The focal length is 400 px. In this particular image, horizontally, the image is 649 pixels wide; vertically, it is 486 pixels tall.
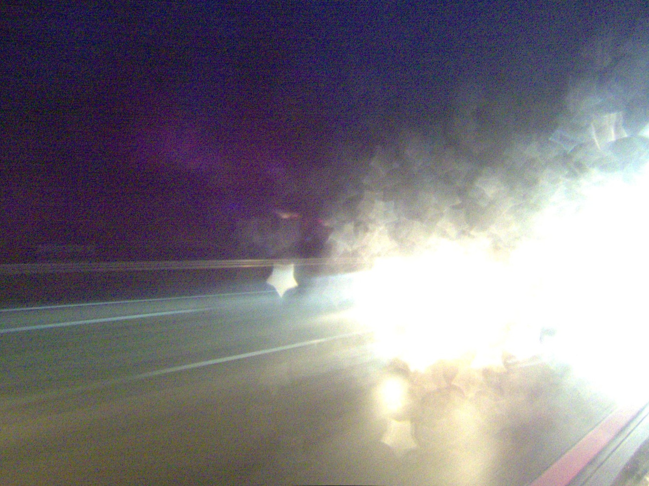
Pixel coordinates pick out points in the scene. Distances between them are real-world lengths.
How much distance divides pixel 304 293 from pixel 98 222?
1201 centimetres

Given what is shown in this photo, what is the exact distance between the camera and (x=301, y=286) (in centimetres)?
1272

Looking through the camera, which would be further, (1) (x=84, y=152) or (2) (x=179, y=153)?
(2) (x=179, y=153)

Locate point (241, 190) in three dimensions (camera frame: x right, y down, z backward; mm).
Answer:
(-7749, -4705, -38072)

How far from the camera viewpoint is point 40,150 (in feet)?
64.7

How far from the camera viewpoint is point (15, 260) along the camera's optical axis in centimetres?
1206

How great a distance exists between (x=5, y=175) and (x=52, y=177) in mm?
7319

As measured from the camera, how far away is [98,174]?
65.1 ft

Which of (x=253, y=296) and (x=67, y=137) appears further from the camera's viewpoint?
(x=67, y=137)

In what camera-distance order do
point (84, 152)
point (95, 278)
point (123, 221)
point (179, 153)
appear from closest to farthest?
1. point (95, 278)
2. point (84, 152)
3. point (123, 221)
4. point (179, 153)

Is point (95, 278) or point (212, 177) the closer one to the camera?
point (95, 278)

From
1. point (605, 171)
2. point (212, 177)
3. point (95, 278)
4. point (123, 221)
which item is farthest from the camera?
point (605, 171)

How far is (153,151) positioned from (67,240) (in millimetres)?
39378

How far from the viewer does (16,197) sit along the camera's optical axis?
18.0 meters

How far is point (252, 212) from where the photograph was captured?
3827 centimetres

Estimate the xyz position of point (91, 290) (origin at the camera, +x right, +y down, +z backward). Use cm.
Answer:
(-732, 143, -1294)

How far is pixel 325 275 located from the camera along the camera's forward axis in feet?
56.6

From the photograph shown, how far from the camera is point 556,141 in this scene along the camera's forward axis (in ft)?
141

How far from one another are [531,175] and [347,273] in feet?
140

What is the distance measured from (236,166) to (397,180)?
53.3ft

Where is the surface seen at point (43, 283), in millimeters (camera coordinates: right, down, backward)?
(-8373, 1168, -12287)

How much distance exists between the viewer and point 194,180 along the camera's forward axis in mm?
54054

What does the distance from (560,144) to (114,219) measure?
42892mm
